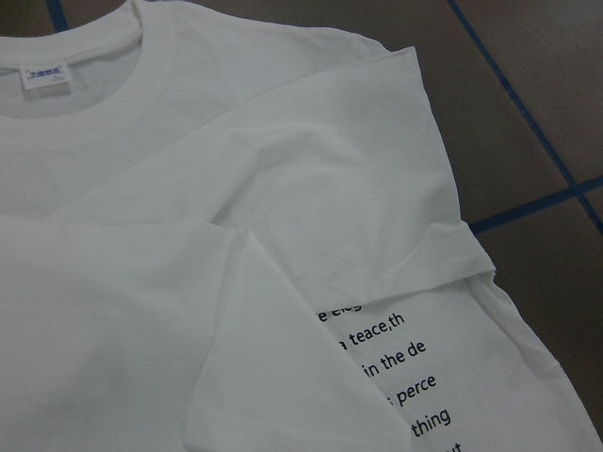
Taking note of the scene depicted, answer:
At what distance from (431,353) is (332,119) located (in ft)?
0.66

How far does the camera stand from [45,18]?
13.06 inches

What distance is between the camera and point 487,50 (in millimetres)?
472

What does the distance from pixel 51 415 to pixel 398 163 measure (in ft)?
0.97

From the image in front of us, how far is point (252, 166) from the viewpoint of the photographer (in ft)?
1.07

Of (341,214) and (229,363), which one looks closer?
(229,363)

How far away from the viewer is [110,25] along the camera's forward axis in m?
0.34

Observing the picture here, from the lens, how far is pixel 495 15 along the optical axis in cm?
50.4

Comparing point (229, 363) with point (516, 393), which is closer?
point (229, 363)

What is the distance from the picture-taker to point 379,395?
0.28m

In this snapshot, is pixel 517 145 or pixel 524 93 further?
pixel 524 93

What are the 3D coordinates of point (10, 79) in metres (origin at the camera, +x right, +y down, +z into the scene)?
(-0.202, -0.104, 0.303)

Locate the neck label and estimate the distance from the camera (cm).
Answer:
[47,75], 31.1 cm

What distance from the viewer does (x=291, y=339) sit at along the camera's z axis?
27.7cm

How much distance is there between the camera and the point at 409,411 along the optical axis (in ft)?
0.93

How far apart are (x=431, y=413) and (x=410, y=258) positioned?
10.7 cm

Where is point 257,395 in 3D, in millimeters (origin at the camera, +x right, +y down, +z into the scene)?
(-26, 98, 258)

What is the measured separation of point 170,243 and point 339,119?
18.0cm
